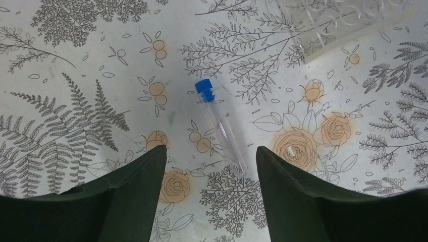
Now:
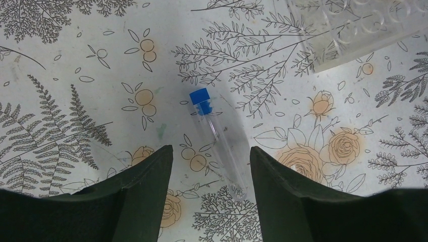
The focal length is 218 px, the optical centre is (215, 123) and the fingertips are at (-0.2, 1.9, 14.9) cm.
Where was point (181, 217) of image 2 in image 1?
[190, 194]
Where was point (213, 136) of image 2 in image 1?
[216, 121]
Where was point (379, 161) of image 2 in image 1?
[370, 142]
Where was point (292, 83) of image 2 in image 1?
[285, 73]
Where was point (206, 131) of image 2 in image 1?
[210, 117]
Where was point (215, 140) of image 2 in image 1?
[218, 125]
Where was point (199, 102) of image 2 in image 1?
[203, 90]
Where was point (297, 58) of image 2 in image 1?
[289, 52]
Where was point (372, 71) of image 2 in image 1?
[359, 61]
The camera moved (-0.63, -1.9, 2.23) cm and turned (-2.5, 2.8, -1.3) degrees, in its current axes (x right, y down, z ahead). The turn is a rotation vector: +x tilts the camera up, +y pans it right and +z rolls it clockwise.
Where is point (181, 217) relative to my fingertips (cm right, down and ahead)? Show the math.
In image 1: (190, 194)
Lens distortion: small
With the camera's turn undone = (190, 194) rotated by (2.5, -2.8, 1.3) degrees = (178, 183)
Shift in y = 183 - 217 = -34 px
Pixels from centre = 183 - 123 = 60 px
Depth = (focal length * move down - pixels from centre * move ahead) / shift = (218 * (-1.9) - 60 * 2.23) / (-34) = (-414.2 - 133.8) / (-34) = -548 / (-34) = 16.1 cm
Right of the camera = (x - centre x) * depth / focal length = (181 - 215) * 16.1 / 218 = -2.5 cm
Down from the camera = (y - centre y) * depth / focal length = (217 - 123) * 16.1 / 218 = 6.9 cm
Offset = (right, down, depth) - fingertips = (-2.5, 6.9, 16.1) - (-0.2, 1.9, 14.9) = (-2.3, 5.0, 1.2) cm
Between the fingers? no
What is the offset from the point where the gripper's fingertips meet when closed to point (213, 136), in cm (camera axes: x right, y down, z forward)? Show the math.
In image 1: (216, 121)
Lens distortion: small
With the camera's turn undone = (216, 121) rotated by (2.5, -2.8, 1.3) degrees = (205, 111)
Shift in y = 111 - 136 = -25 px
Pixels from centre = 111 - 123 = -12 px
Depth = (focal length * move down - pixels from centre * move ahead) / shift = (218 * (-1.9) - (-12) * 2.23) / (-25) = (-414.2 - (-26.76)) / (-25) = -387.44 / (-25) = 15.5 cm
Right of the camera = (x - centre x) * depth / focal length = (213 - 215) * 15.5 / 218 = -0.1 cm
Down from the camera = (y - centre y) * depth / focal length = (136 - 123) * 15.5 / 218 = 0.9 cm
Offset = (right, down, depth) - fingertips = (-0.1, 0.9, 15.5) - (-0.2, 1.9, 14.9) = (0.1, -1.0, 0.6) cm
Between the fingers? maybe
